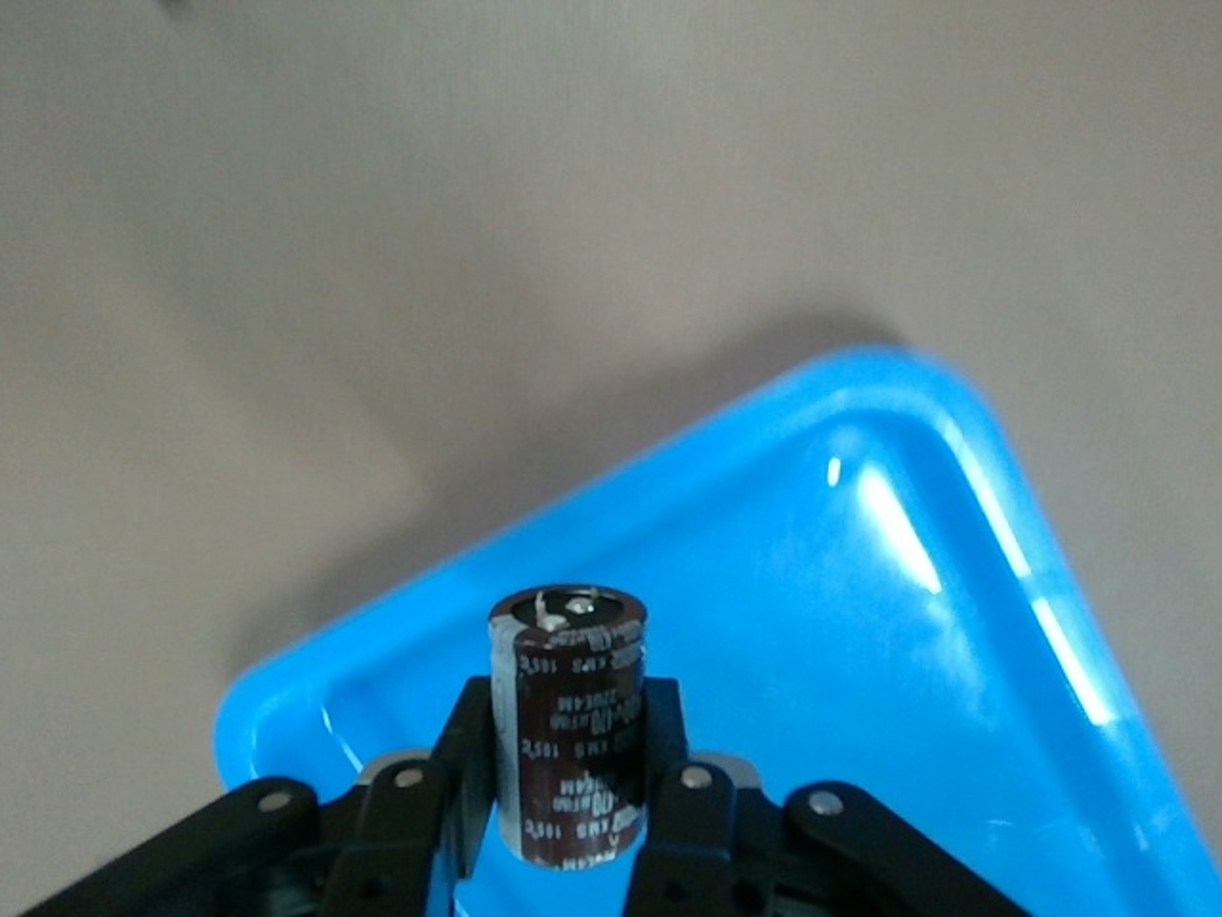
How long does the capacitor measure from end to end in centimeters? A rough figure will do. Answer: 5
the capacitor, width
(in centimeters) A rough figure will do. Answer: 3
Q: distance between the capacitor at (566, 640) and the blue tray at (871, 621) in centimeters? A rough figure will do. Answer: 14
How far into the scene is the capacitor, counting from the camera in centimeters? A rough figure will do. Answer: 13
